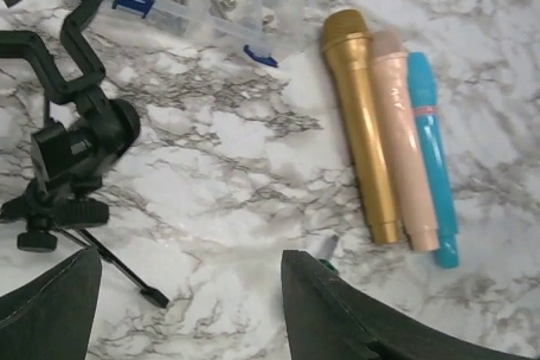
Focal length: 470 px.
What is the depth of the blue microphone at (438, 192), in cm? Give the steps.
Real size ≈ 23.3 cm
Endpoints: (417, 53), (450, 268)
Size in the image = √((450 - 417)² + (268 - 53)²) = 218 px
Distance = focal length · real size / size in the image = 470 · 23.3 / 218 = 50.2 cm
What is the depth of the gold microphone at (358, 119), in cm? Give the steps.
Real size ≈ 23.1 cm
Endpoints: (341, 10), (378, 243)
Size in the image = √((378 - 341)² + (243 - 10)²) = 236 px
Distance = focal length · real size / size in the image = 470 · 23.1 / 236 = 46.0 cm
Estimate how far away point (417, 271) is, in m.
0.495
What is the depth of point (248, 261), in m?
0.392
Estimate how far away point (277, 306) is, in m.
0.399
